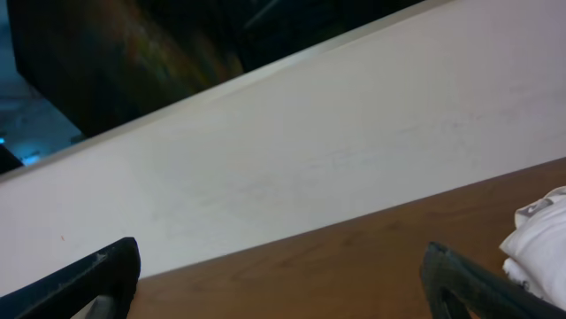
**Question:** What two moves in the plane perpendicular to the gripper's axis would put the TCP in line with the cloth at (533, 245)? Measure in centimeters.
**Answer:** In the end effector's frame, pointing the fingers straight at the cloth at (533, 245) calls for a shift of 22.5 cm to the right and 10.5 cm down.

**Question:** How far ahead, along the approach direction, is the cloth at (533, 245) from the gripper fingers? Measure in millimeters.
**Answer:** 129 mm from the fingertips.

